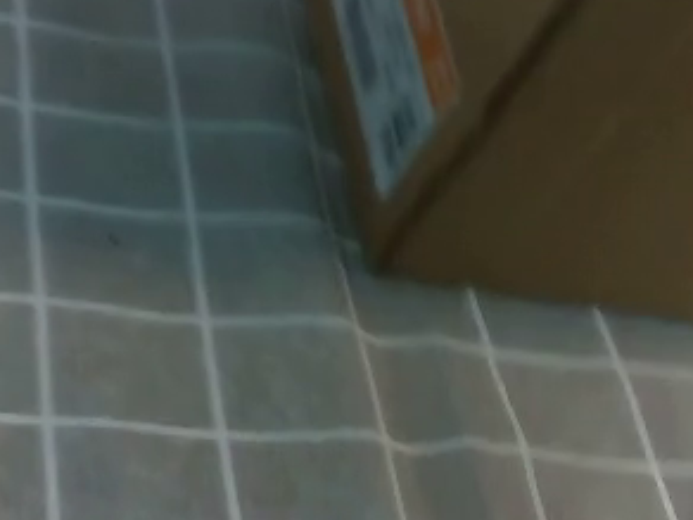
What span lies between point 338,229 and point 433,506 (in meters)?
0.101

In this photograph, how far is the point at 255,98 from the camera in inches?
18.59

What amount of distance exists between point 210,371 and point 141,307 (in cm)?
2.7

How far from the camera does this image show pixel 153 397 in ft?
1.228

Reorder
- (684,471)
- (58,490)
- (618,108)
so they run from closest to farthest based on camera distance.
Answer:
(58,490), (618,108), (684,471)

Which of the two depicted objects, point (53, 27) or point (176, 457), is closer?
point (176, 457)

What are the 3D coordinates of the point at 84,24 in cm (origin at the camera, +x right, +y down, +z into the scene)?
(-8.4, -7.5, 46.4)

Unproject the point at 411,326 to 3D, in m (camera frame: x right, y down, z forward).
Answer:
(0.020, 0.020, 0.433)

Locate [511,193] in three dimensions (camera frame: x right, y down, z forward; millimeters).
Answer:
(47, -19, 420)

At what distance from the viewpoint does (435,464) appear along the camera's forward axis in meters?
0.399

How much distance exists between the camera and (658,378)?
0.466 m

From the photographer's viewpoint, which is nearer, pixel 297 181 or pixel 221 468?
pixel 221 468

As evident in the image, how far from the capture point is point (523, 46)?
384 mm

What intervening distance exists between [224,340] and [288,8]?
16.0 cm

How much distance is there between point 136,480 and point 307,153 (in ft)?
0.482

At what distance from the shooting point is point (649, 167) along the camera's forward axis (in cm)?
41.9

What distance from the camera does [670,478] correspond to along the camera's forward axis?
43.7 cm

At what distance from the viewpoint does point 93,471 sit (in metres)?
0.351

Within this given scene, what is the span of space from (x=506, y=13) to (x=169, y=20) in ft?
0.444

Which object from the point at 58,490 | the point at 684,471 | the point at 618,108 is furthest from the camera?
the point at 684,471

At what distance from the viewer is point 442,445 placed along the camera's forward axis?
1.329 feet

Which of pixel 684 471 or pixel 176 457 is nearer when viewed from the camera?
pixel 176 457

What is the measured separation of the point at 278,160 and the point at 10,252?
10.3 cm
